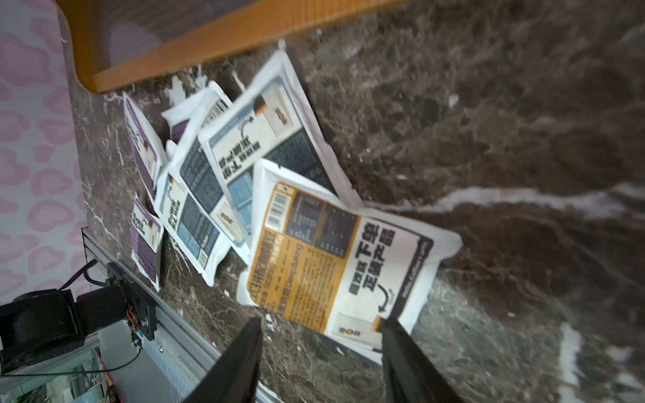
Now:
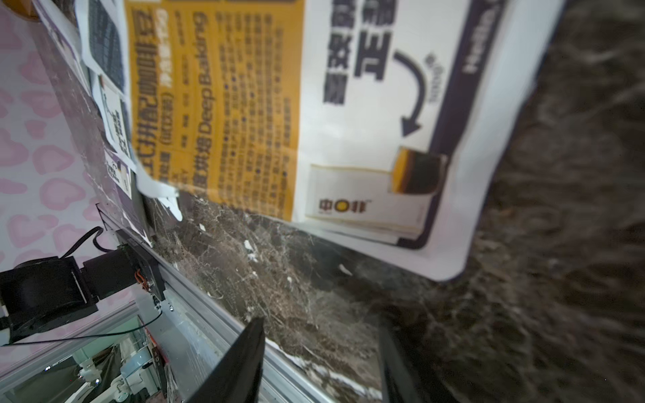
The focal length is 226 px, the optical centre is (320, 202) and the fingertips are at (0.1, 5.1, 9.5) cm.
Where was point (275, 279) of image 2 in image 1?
[287, 346]
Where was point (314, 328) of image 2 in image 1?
[312, 384]
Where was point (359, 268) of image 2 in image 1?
[349, 352]
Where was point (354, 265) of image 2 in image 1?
[346, 350]
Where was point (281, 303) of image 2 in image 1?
[287, 363]
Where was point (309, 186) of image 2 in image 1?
[336, 321]
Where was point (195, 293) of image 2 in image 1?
[196, 339]
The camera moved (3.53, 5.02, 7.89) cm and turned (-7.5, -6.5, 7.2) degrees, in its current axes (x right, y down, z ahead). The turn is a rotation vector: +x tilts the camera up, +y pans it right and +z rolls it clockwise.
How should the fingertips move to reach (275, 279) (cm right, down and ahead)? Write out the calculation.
Same point in image 1: (287, 346)
Lens distortion: small
Corrected for the turn = (287, 346) rotated by (7.5, 6.5, -7.2) degrees = (329, 308)
Shift in x = 329 − 275 = 54 px
Pixels from centre = 329 − 320 = 9 px
Depth = (focal length × move right − pixels from centre × move ahead) ÷ shift = (226 × 3.53 − 9 × 7.89) ÷ 54 = (797.78 − 71.01) ÷ 54 = 726.77 ÷ 54 = 13.5 cm
Right of the camera ≈ -2.6 cm
Down from the camera ≈ 4.3 cm
From the fingertips = (right, down, depth) − fingertips = (-2.6, 4.3, 13.5) − (0.1, 5.1, 9.5) = (-2.7, -0.8, 4.0) cm
If I closed now, would that point be between the fingertips? no
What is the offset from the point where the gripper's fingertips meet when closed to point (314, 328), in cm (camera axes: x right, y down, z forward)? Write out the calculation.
Same point in image 1: (312, 384)
Lens distortion: small, but non-square pixels can throw off triangulation
Depth ≈ 12.9 cm
Right of the camera ≈ -0.3 cm
Down from the camera ≈ 6.7 cm
From the fingertips = (right, down, depth) − fingertips = (-0.3, 6.7, 12.9) − (0.1, 5.1, 9.5) = (-0.4, 1.6, 3.4) cm
If I closed now, would that point be between the fingertips? no
